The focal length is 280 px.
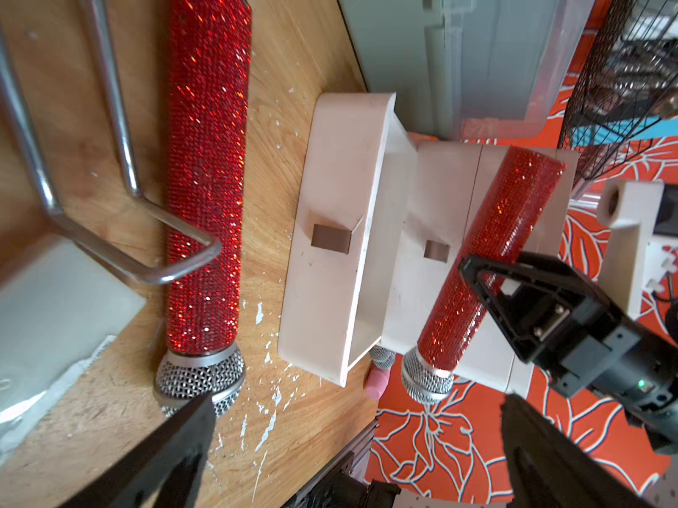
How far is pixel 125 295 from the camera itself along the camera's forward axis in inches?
5.74

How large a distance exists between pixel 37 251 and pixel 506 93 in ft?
1.268

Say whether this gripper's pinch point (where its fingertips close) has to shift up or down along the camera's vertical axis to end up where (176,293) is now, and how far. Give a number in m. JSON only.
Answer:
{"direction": "up", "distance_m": 0.027}

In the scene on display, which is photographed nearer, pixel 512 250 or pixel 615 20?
pixel 512 250

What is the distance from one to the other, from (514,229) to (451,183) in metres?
0.100

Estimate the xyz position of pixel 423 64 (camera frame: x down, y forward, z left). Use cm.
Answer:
(-18.0, 28.0, -8.6)

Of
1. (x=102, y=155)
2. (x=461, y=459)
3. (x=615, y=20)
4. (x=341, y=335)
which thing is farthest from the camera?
(x=461, y=459)

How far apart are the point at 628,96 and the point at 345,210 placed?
37.2 centimetres

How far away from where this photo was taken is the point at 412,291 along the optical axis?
1.064ft

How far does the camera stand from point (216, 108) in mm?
155

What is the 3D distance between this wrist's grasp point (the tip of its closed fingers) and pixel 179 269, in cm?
8.4

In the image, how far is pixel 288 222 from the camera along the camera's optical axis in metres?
0.280

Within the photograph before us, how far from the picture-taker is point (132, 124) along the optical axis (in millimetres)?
149

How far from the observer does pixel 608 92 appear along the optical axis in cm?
33.5

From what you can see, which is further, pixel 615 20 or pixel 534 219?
pixel 615 20

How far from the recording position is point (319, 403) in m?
0.431

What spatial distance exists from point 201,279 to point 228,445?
181mm

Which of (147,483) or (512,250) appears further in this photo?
(512,250)

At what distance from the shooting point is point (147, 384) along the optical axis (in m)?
0.186

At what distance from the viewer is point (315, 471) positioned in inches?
18.62

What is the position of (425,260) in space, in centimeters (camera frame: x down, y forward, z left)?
(0.6, 31.5, -9.8)

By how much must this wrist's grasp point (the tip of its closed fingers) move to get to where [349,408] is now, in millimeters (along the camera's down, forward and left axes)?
(238, 474, -17)

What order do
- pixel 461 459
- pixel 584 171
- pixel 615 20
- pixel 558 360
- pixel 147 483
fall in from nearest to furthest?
pixel 147 483 → pixel 558 360 → pixel 615 20 → pixel 584 171 → pixel 461 459

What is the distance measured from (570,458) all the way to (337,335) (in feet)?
0.724

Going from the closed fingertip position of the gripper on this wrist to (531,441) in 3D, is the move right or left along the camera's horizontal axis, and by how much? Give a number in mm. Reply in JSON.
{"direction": "right", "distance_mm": 46}

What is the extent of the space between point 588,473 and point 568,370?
0.173 meters

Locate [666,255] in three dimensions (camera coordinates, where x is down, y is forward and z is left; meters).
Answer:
(0.001, 0.175, -0.214)
